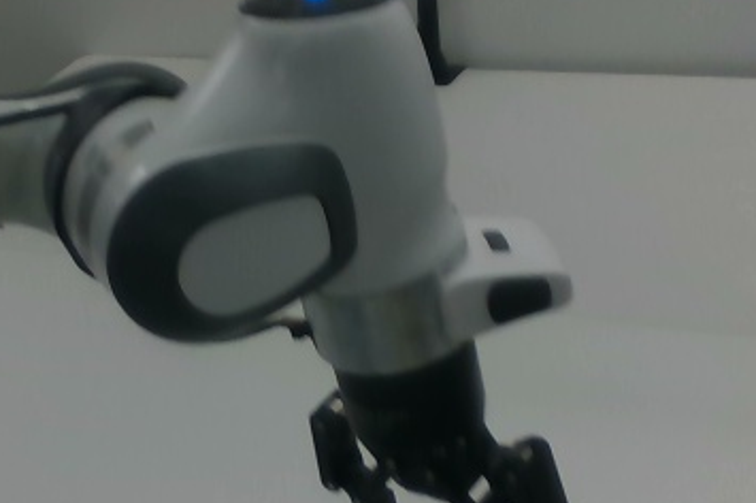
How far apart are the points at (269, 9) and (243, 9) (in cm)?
1.6
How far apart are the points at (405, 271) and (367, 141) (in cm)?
6.9
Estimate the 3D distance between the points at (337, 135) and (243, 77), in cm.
4.7
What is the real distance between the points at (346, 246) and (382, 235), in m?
0.025
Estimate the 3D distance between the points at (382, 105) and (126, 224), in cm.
12.2
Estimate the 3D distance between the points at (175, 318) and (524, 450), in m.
0.207
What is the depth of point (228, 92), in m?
0.550
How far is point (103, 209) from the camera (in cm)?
55.3
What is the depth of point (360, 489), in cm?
74.5
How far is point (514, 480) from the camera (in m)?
0.653
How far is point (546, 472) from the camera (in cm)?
66.3
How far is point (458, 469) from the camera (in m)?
0.679
